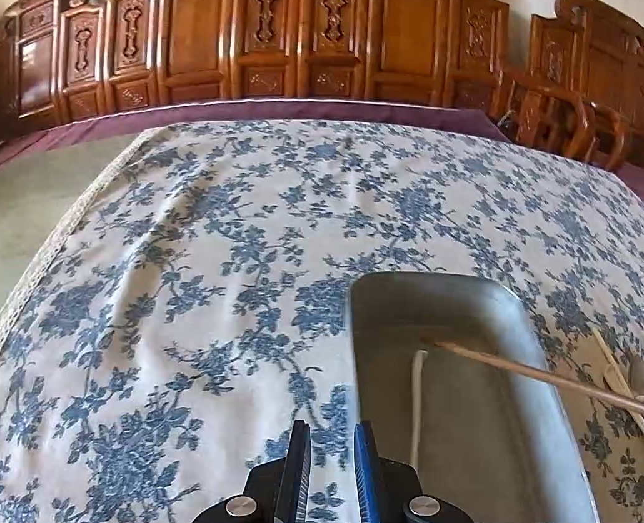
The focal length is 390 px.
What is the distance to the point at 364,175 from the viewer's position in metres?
0.49

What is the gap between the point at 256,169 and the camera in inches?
19.48

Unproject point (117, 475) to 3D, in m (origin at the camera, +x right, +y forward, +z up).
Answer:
(-0.129, 0.185, -0.125)

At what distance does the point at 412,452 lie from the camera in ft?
0.68

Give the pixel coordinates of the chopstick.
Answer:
[540,374]

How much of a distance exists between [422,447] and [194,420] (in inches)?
5.76

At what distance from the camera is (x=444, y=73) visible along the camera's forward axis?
3.845 ft

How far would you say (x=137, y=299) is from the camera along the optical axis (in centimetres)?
30.2

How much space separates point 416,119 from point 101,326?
104.2cm

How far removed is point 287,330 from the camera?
0.28 meters

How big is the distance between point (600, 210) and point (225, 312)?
58.7 centimetres

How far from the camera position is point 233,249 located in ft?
1.18

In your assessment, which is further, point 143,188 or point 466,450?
point 143,188

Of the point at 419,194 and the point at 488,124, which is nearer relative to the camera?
the point at 419,194

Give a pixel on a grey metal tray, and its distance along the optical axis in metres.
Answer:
[466,295], 0.262 metres

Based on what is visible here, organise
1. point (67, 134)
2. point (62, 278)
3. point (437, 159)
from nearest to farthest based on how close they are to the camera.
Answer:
point (62, 278), point (437, 159), point (67, 134)

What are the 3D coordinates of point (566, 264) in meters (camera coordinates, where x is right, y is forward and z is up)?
(0.276, 0.375, 0.009)

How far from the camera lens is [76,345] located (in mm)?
261

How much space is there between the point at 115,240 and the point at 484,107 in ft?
4.18
